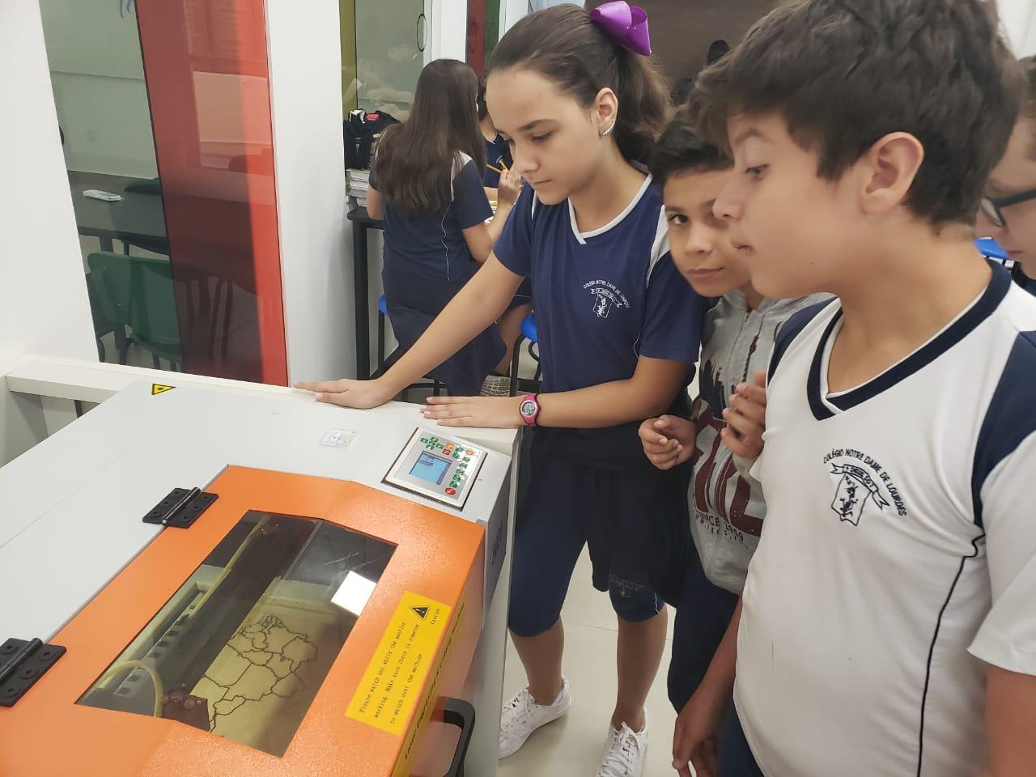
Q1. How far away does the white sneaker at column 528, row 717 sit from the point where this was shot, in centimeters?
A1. 197.6 centimeters

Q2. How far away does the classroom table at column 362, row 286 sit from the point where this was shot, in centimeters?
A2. 315.0 centimeters

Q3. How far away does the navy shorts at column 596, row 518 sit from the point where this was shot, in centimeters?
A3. 159.5 centimeters

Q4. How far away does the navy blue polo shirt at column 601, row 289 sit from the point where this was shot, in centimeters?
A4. 144.1 centimeters

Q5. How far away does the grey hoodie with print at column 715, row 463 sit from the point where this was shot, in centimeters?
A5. 136.9 centimeters

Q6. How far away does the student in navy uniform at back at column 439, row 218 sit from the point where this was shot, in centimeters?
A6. 273.1 centimeters

